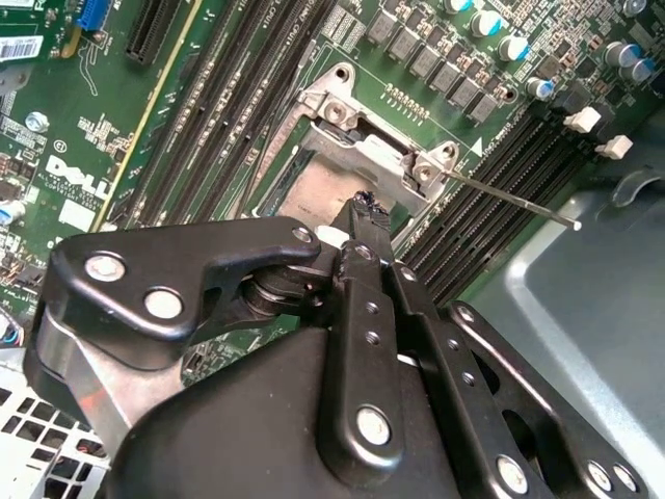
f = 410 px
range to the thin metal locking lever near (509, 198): 5.4 inches
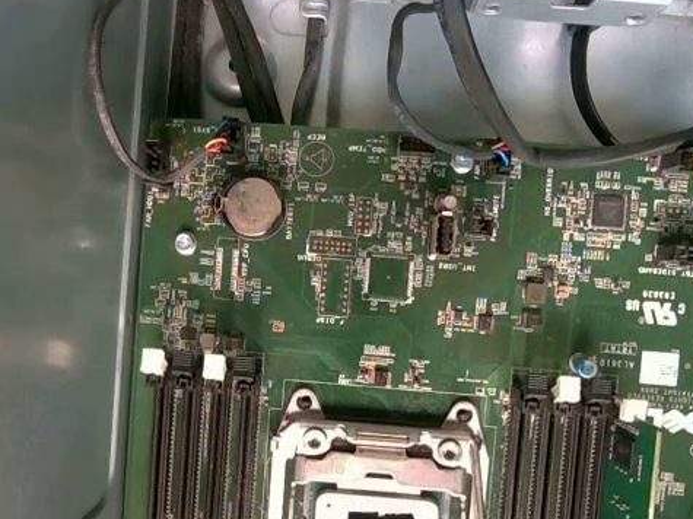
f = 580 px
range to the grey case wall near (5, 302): 5.2 inches
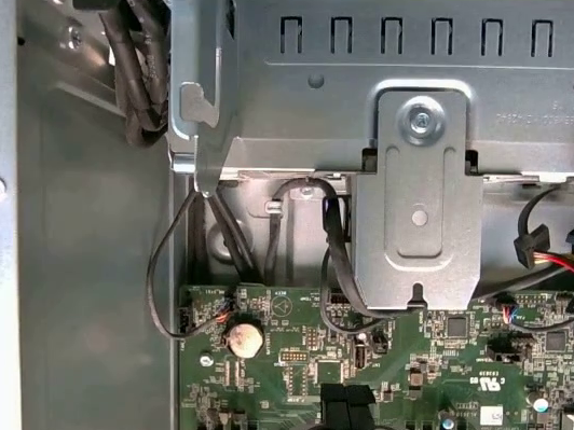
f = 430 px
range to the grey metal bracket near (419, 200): 6.3 inches
